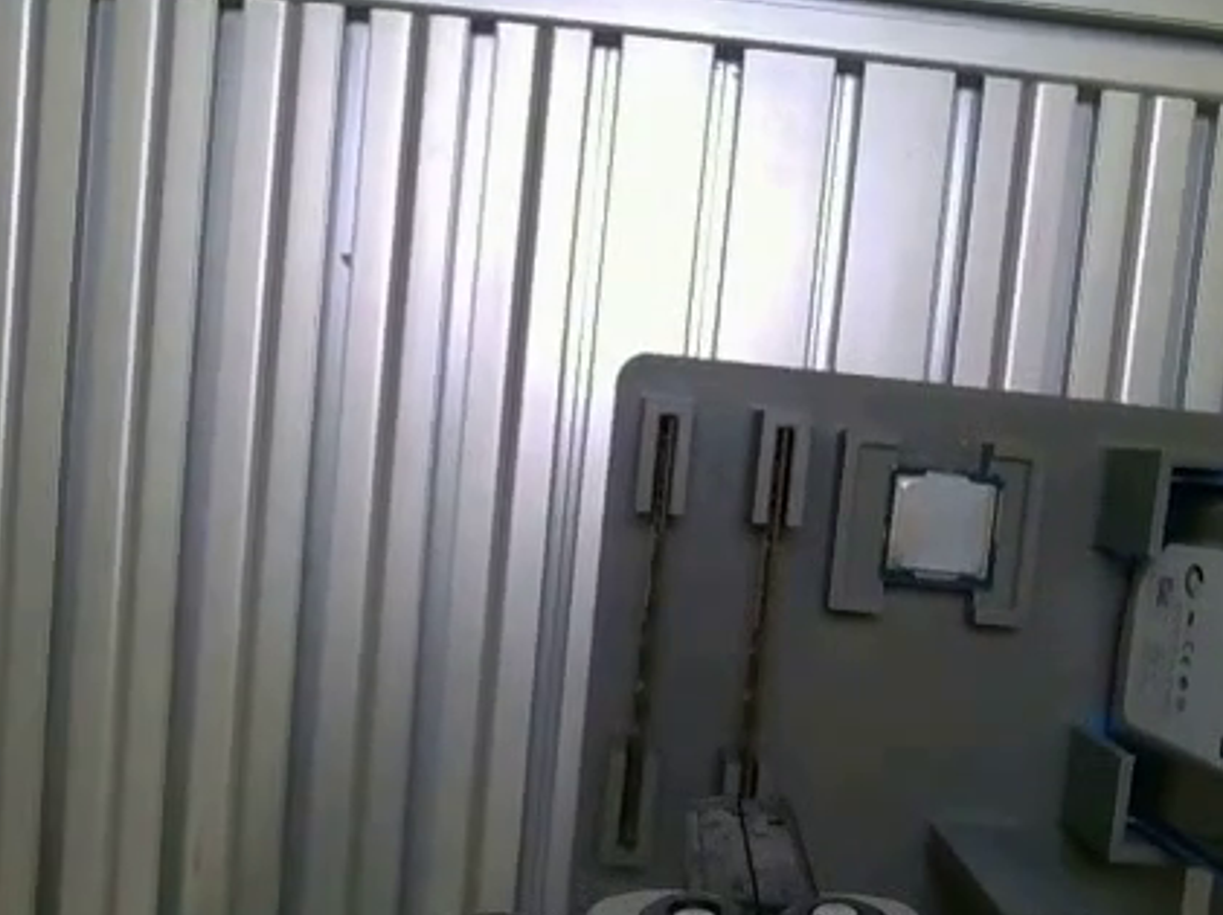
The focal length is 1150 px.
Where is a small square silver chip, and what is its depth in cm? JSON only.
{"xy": [939, 524], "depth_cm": 35.8}
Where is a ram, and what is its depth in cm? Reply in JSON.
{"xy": [753, 646], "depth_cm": 36.7}
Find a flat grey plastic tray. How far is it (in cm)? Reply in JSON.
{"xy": [884, 747], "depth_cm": 37.3}
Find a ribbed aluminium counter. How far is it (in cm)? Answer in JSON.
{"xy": [248, 547], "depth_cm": 37.1}
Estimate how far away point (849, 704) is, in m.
0.371
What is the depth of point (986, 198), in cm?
36.8
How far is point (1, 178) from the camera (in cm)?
35.9
